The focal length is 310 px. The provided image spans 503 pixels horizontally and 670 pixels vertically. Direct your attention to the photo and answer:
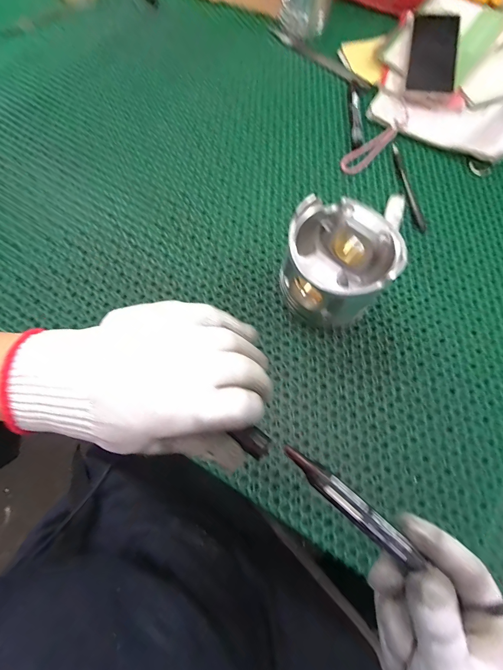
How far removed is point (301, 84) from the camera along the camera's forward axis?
0.512 m

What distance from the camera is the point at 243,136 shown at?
18.55 inches

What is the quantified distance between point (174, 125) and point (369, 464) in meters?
0.537

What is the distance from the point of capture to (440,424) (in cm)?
33.4

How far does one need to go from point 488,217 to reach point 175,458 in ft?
1.852

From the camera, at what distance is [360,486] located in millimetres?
309

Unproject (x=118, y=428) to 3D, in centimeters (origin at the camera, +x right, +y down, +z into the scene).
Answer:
(-6.8, 4.8, 15.9)

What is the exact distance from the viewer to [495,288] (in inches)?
15.46

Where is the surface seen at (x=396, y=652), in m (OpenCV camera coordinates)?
(0.091, 0.198, 0.194)

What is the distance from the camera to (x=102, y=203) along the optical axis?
1.404ft

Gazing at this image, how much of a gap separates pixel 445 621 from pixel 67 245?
49.5 cm

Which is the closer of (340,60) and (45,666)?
(45,666)

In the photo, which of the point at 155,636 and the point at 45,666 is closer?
the point at 45,666

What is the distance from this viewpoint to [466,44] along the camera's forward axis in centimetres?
49.8

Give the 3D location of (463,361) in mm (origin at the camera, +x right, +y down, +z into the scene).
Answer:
(244, 30, 359)

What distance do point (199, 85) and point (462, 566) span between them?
2.162 feet

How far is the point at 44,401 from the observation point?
0.165 meters

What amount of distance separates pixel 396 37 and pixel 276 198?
36.5cm

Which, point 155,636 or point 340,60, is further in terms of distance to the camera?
point 340,60

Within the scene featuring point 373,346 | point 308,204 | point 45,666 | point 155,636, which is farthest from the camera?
point 373,346

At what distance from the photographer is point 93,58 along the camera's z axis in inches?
20.89

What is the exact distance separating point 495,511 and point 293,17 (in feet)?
2.576

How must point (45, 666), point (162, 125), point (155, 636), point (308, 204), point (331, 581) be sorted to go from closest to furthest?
point (45, 666) < point (155, 636) < point (308, 204) < point (331, 581) < point (162, 125)
